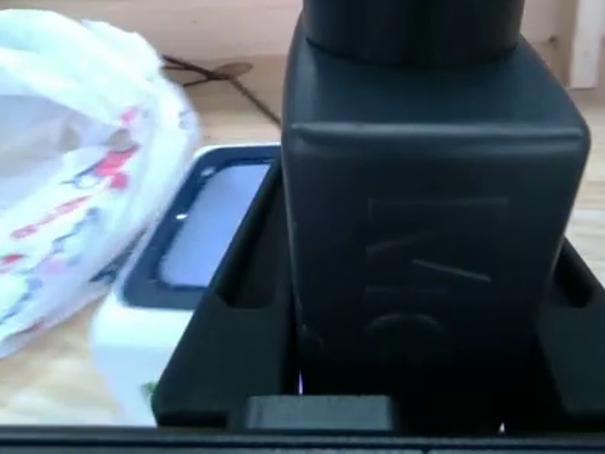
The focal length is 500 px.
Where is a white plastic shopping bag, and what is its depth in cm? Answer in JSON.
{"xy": [34, 126], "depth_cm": 42.9}
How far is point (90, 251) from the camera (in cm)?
24.9
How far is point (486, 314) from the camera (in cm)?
7.0
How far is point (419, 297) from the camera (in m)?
0.068
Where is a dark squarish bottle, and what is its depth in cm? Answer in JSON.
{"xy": [437, 132], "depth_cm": 5.7}
